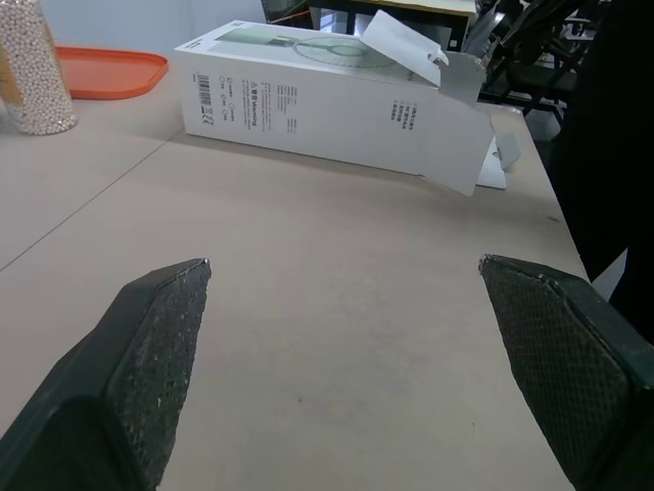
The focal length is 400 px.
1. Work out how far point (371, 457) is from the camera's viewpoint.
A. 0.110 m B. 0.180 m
B.
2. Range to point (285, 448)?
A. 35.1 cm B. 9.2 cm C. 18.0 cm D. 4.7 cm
C.
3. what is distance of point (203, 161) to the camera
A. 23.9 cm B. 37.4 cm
B.
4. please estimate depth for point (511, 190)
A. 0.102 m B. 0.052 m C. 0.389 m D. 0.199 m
C.
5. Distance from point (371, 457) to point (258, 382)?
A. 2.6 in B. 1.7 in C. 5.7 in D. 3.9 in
A.
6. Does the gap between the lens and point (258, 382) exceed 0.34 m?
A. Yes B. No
B.
